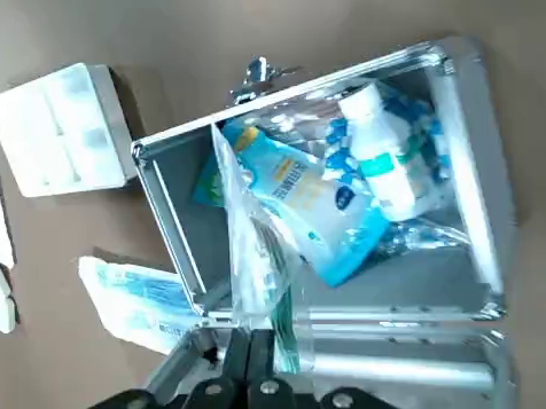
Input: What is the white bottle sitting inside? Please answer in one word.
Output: Case
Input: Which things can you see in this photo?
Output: There is an open silver case holding a white bottle, a blue and white packet and clear plastic packaging, with a white box and another packet beside it and a black gripper at the bottom.
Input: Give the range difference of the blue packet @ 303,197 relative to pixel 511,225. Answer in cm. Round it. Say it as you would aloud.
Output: Seven centimetres.
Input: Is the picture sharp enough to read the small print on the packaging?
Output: No, the image is soft and slightly blurry, so the small print can't be read.
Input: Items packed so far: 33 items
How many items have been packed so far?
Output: So far, 33 items have been packed.
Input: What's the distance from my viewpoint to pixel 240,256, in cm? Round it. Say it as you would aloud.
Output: Seventeen centimetres.
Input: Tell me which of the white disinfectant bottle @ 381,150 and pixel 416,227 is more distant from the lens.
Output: Pixel 416,227.
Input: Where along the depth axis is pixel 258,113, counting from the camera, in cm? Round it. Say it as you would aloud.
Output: Thirty-seven centimetres.
